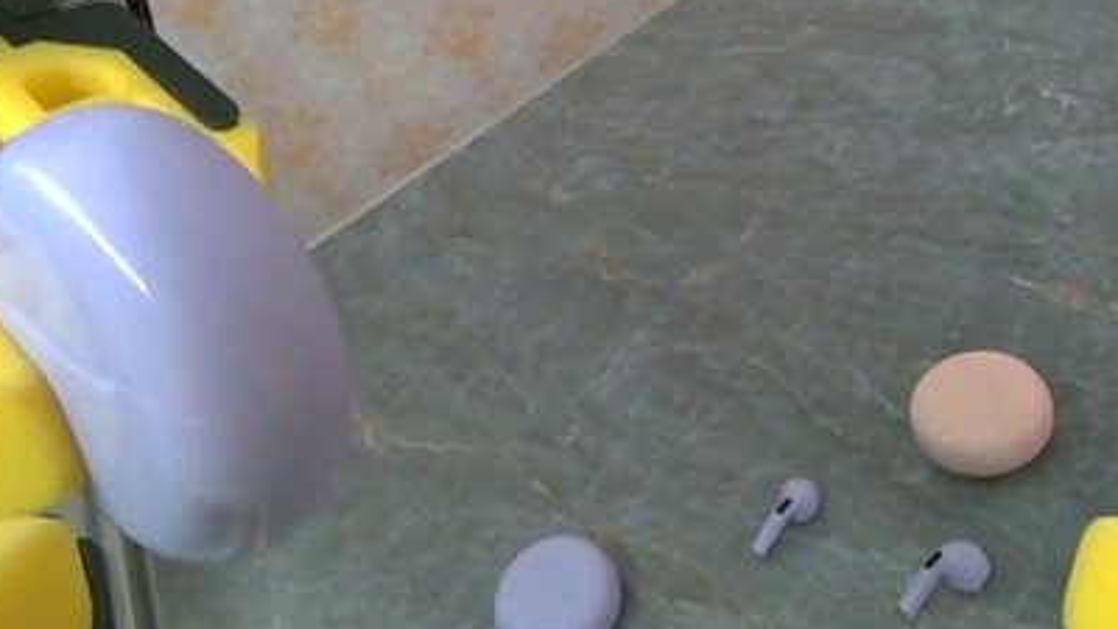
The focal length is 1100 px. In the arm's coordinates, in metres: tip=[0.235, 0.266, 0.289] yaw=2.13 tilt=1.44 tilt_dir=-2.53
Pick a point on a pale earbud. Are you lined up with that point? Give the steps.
Pale earbud: pixel (962, 566)
Where the gripper would land if lowered straight down: below the picture
Gap right in the picture ~ 0.028 m
Gap up in the picture ~ 0.164 m
Picture right, in the arm's axes = (cos(yaw), sin(yaw)) = (cos(2.13), sin(2.13)) = (-0.531, 0.848)
Picture up, in the arm's axes = (-sin(yaw), cos(yaw)) = (-0.848, -0.531)
Move = gap right * picture right + gap up * picture up = 0.028 * (-0.531, 0.848) + 0.164 * (-0.848, -0.531) = (-0.154, -0.063) m
Goal = tip + move = (0.235, 0.266) + (-0.154, -0.063) = (0.081, 0.203) m
Length of the move = sqrt((-0.154)**2 + (-0.063)**2) = 0.166 m
Lined up (within 0.02 m)? 0.166 >= 0.02, so no
